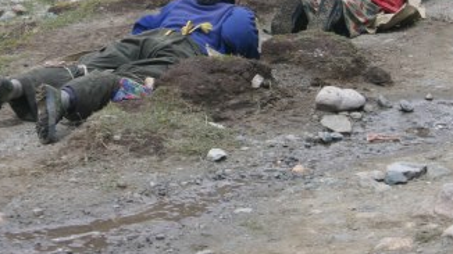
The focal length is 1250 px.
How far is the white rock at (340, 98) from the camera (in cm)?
662.5
